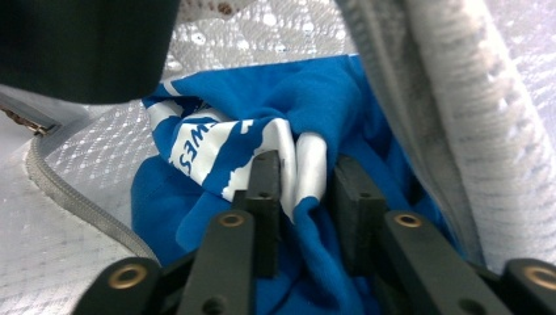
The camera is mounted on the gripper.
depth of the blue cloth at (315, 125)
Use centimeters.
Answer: The blue cloth at (315, 125) sits about 10 centimeters away.
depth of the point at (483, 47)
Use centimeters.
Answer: The point at (483, 47) sits about 6 centimeters away.
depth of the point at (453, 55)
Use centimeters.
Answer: The point at (453, 55) sits about 7 centimeters away.
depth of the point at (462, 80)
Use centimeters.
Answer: The point at (462, 80) sits about 7 centimeters away.
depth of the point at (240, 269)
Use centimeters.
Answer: The point at (240, 269) sits about 6 centimeters away.
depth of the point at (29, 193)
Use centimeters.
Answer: The point at (29, 193) sits about 13 centimeters away.
